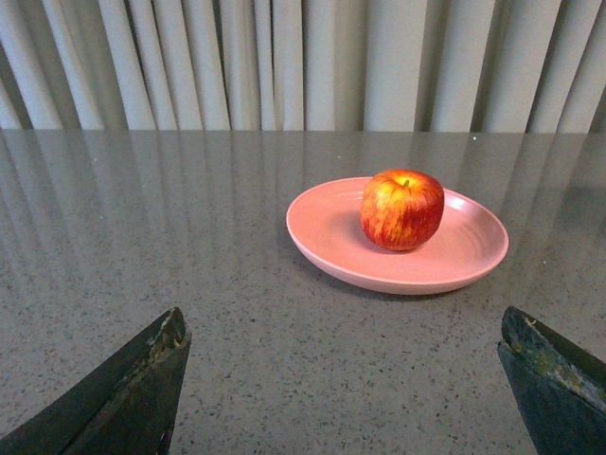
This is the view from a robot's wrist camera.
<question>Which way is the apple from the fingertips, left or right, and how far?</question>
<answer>right by 2.8 in</answer>
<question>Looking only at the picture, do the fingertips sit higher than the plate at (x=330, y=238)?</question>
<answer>no</answer>
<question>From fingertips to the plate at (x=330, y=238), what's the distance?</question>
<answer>10.0 in</answer>
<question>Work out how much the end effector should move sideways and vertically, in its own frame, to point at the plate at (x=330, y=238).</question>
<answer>right by 0.7 in, down by 4.4 in</answer>
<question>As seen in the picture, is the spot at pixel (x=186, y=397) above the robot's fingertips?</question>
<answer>no</answer>
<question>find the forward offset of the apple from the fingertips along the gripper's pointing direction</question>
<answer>7.6 in</answer>
